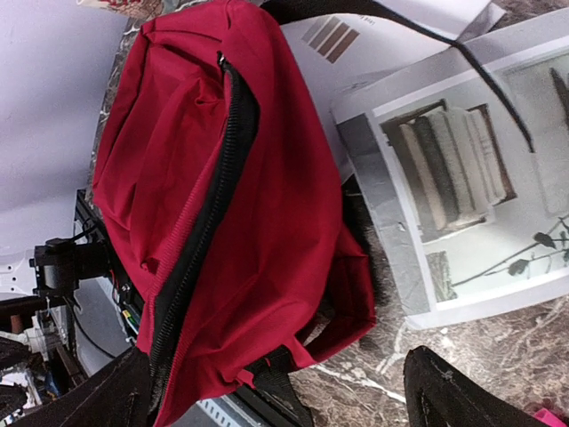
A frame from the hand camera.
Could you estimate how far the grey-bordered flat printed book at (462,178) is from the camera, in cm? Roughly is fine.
15 cm.
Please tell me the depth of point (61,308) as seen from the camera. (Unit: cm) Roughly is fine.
76 cm.
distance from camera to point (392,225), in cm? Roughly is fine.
18 cm.
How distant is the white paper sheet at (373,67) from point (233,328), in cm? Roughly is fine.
19 cm.
